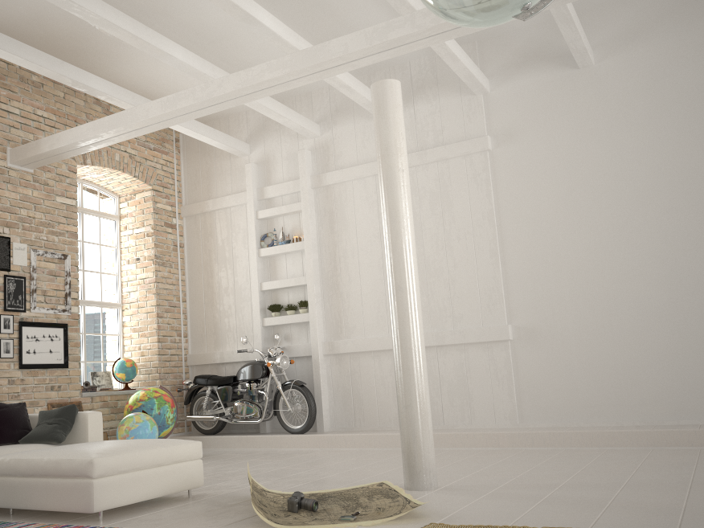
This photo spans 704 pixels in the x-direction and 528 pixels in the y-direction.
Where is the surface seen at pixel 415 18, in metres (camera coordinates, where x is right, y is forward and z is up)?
(0.49, 5.80, 1.94)

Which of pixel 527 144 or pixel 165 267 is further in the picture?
pixel 165 267

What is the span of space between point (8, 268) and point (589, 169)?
653cm

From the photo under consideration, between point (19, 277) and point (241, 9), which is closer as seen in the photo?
point (241, 9)

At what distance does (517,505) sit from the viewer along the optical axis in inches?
176

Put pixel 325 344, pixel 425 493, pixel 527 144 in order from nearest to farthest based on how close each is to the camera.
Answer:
pixel 425 493 → pixel 527 144 → pixel 325 344

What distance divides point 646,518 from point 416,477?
1.65 meters

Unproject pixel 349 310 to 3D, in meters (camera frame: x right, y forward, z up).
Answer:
(-0.05, 9.31, -0.60)

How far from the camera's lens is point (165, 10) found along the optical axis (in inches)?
293

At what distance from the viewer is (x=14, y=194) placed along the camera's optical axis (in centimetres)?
785

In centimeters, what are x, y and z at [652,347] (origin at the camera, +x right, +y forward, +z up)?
(306, 779, -86)

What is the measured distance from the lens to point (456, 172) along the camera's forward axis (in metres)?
8.89

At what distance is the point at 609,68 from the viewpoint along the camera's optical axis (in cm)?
829

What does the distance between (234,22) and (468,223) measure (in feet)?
11.7

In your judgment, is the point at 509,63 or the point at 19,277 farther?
the point at 509,63

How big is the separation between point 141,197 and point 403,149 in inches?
224

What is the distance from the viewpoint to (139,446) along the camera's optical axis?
4870mm

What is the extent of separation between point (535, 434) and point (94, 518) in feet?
15.4

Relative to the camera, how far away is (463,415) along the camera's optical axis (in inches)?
336

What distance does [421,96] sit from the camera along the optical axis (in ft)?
30.2

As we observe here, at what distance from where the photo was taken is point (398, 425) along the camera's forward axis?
884 cm

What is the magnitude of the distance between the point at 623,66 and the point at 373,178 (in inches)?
121

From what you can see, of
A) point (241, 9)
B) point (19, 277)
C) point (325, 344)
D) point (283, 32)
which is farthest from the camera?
point (325, 344)
